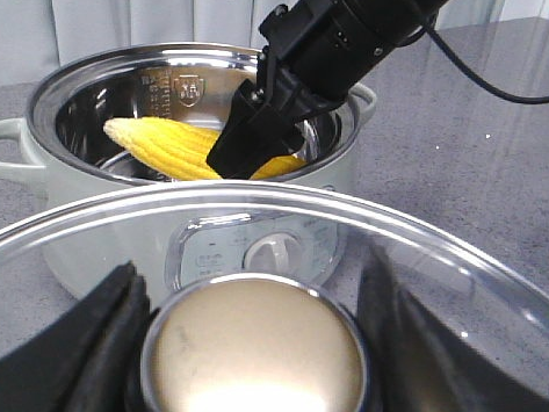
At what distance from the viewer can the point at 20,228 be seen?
0.570 ft

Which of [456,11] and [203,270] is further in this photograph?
[456,11]

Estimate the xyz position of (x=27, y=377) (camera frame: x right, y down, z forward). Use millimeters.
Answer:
(-32, 22, 75)

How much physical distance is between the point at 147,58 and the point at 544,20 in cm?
96.7

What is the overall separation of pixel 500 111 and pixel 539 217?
9.69 inches

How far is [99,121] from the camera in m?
0.47

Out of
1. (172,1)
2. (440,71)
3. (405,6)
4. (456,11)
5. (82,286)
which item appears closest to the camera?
(405,6)

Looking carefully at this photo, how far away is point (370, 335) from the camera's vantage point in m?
0.11

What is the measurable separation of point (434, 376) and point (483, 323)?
383mm

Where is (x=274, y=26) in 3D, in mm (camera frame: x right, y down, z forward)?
(0, -113, 354)

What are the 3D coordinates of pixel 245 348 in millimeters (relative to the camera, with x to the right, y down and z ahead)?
(-5, 23, 92)

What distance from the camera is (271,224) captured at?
32.4 centimetres

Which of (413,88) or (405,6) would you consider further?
(413,88)

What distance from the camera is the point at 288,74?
13.46 inches

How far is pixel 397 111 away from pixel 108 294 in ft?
2.24

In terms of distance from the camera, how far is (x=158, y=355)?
0.09m

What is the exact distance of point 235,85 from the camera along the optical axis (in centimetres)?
51.0

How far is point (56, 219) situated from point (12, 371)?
108mm

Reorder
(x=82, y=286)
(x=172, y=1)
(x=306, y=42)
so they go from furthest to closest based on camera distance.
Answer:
(x=172, y=1), (x=82, y=286), (x=306, y=42)

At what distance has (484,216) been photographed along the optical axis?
21.90 inches

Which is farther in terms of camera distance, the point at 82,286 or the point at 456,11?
the point at 456,11

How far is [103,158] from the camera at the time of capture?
1.571ft

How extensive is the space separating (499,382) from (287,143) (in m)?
0.28
